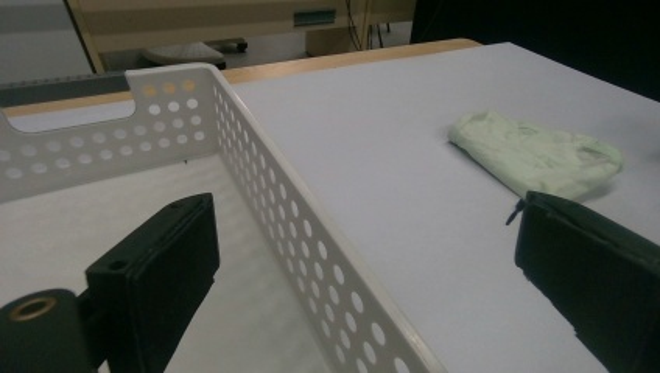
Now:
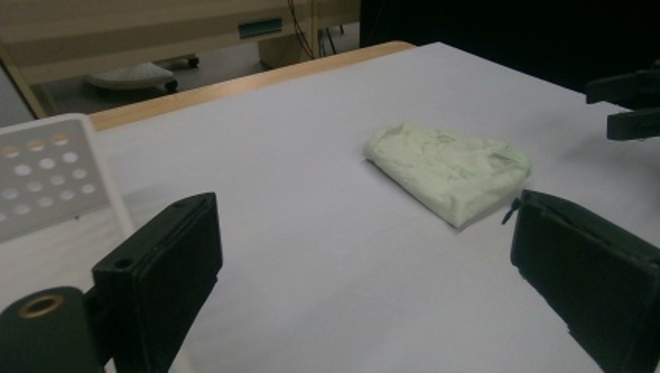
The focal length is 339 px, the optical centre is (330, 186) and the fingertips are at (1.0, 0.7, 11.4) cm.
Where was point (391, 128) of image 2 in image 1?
[477, 113]
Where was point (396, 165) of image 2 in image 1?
[483, 148]
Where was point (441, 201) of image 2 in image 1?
[530, 185]
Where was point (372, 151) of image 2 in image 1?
[458, 133]
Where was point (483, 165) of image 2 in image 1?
[571, 157]
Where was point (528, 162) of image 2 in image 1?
[621, 157]
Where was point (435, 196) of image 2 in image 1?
[523, 180]
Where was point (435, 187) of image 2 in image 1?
[523, 172]
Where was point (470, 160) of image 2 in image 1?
[558, 152]
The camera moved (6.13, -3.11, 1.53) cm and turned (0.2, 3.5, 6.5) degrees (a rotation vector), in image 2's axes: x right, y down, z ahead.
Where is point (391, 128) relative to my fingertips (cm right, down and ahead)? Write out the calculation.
Match in image 1: (477, 113)
Lens distortion: small
Without the rotation = (477, 113) rotated by (-0.2, -3.5, -6.5) degrees = (444, 101)
Shift in x = 444 − 391 = 53 px
Pixels from centre = 444 − 330 = 114 px
Depth = (focal length × move right − pixels from centre × move ahead) ÷ shift = (339 × 6.13 − 114 × 1.53) ÷ 53 = (2078.07 − 174.42) ÷ 53 = 1903.65 ÷ 53 = 35.9 cm
Right of the camera = (x − centre x) × depth ÷ focal length = (391 − 330) × 35.9 ÷ 339 = 6.5 cm
Down from the camera = (y − centre y) × depth ÷ focal length = (128 − 186) × 35.9 ÷ 339 = -6.1 cm
From the fingertips = (right, down, depth) − fingertips = (6.5, -6.1, 35.9) − (1.0, 0.7, 11.4) = (5.5, -6.8, 24.5) cm
Would the fingertips close on that exact spot? no
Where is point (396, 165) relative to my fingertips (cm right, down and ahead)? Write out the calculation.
Match in image 1: (483, 148)
Lens distortion: small
Without the rotation = (483, 148) rotated by (-0.2, -3.5, -6.5) degrees = (454, 135)
Shift in x = 454 − 396 = 58 px
Pixels from centre = 454 − 330 = 124 px
Depth = (focal length × move right − pixels from centre × move ahead) ÷ shift = (339 × 6.13 − 124 × 1.53) ÷ 58 = (2078.07 − 189.72) ÷ 58 = 1888.35 ÷ 58 = 32.6 cm
Right of the camera = (x − centre x) × depth ÷ focal length = (396 − 330) × 32.6 ÷ 339 = 6.3 cm
Down from the camera = (y − centre y) × depth ÷ focal length = (165 − 186) × 32.6 ÷ 339 = -2.0 cm
From the fingertips = (right, down, depth) − fingertips = (6.3, -2.0, 32.6) − (1.0, 0.7, 11.4) = (5.3, -2.7, 21.2) cm
Would the fingertips close on that exact spot? no
